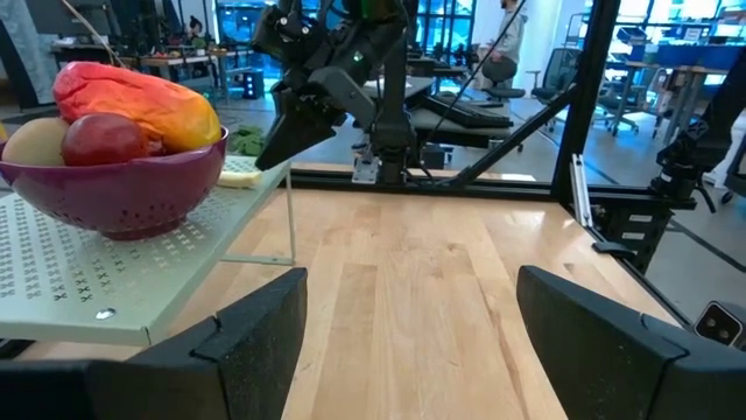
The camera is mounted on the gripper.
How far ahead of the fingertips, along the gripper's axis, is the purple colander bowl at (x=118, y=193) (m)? 0.118 m.
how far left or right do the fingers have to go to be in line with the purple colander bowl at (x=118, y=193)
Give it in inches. 6.5 in to the left.
